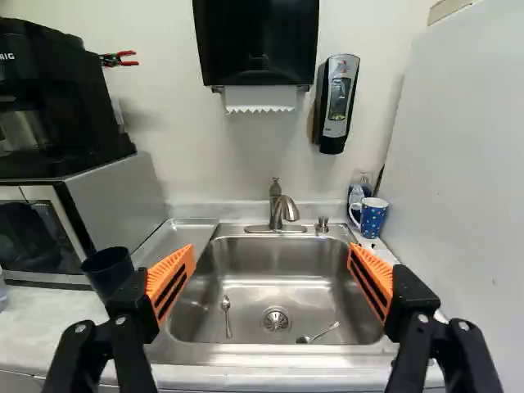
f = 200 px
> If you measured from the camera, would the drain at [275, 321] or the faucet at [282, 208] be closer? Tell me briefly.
The faucet.
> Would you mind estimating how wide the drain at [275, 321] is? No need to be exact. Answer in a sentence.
It measures about 99 mm.
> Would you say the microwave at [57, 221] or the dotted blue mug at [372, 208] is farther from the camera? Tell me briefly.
Looks like the dotted blue mug.
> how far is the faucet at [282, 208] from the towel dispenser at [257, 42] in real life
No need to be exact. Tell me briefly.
Just about 427 mm.
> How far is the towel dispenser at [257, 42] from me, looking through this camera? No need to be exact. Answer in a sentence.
That's 465 mm.
